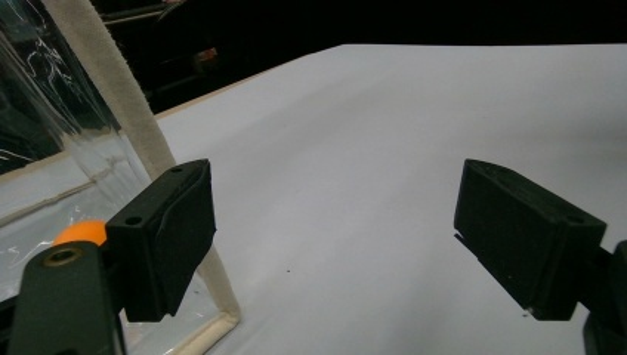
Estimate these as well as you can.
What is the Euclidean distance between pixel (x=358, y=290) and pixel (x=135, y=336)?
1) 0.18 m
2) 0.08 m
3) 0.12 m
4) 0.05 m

3

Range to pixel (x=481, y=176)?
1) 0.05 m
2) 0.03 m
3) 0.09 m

3

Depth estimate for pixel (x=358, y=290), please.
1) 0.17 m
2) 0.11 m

1

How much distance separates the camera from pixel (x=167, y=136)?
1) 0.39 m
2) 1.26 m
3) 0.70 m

1

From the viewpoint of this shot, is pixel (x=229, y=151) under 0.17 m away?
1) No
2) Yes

1

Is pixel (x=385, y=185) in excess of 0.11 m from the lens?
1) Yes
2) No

1

